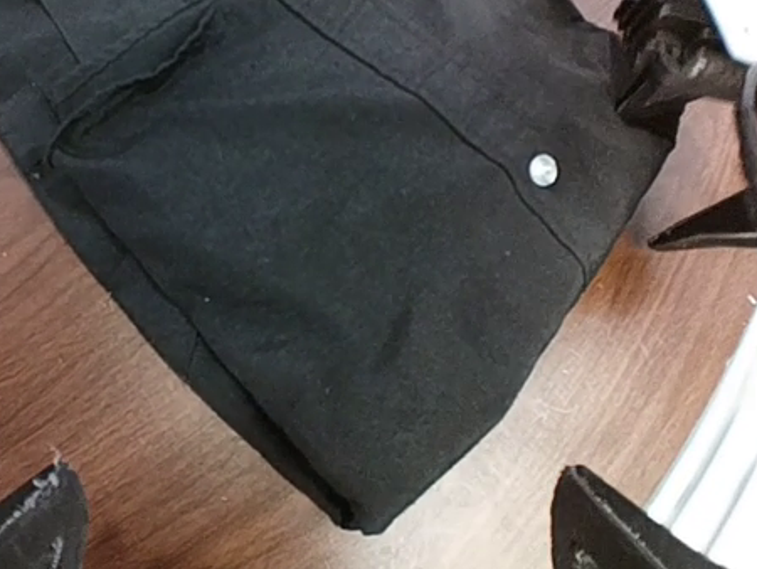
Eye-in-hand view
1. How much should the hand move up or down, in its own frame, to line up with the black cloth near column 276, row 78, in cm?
Go 4.4 cm up.
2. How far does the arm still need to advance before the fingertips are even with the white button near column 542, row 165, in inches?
I'd say 5.8 in.
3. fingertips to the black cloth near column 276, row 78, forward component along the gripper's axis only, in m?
About 0.162 m along the axis.
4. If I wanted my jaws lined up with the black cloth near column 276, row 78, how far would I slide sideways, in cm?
1.7 cm left, roughly.
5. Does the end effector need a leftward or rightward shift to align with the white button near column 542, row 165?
Right.
